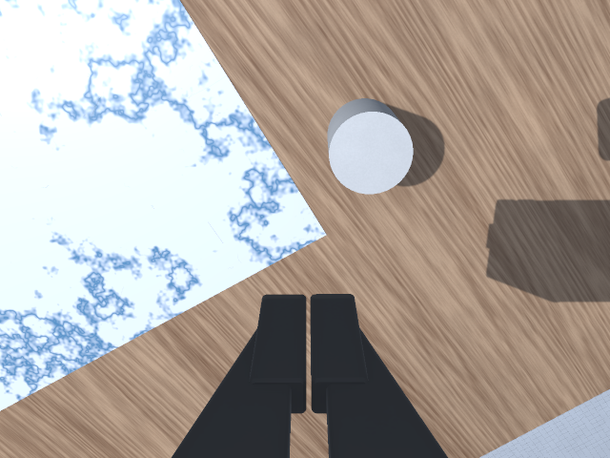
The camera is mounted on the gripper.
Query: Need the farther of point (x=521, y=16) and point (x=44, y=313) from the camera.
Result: point (x=44, y=313)
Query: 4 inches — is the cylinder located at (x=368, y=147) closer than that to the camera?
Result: No
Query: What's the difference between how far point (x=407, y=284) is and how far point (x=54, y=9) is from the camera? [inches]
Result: 2.0
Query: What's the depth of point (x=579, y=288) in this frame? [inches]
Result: 11.9
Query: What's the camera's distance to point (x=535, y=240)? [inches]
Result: 11.4
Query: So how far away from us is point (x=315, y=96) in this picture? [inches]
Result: 10.4
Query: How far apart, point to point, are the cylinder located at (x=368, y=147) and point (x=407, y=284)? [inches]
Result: 4.0
